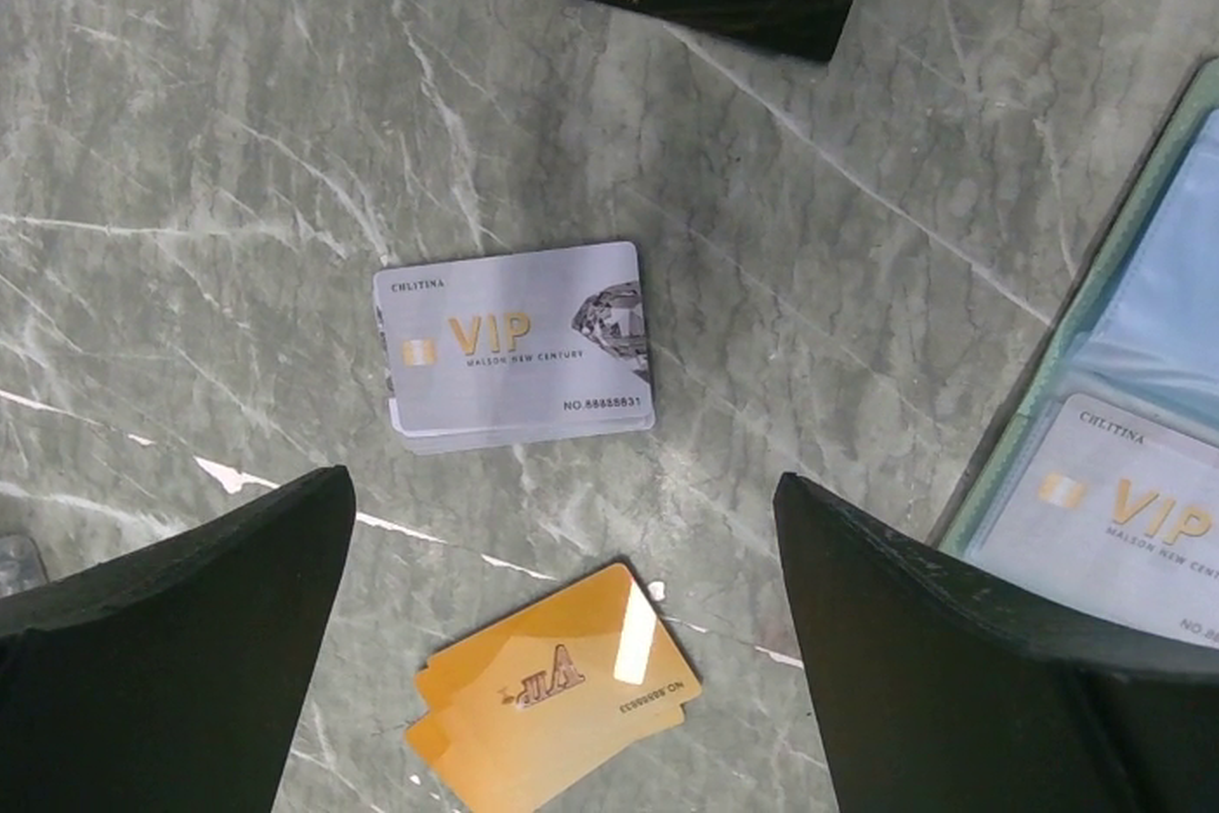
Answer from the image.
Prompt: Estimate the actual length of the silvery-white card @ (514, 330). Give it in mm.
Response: 85 mm

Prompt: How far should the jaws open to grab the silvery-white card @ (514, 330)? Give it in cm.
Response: 5 cm

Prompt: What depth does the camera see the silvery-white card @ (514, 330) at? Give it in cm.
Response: 24 cm

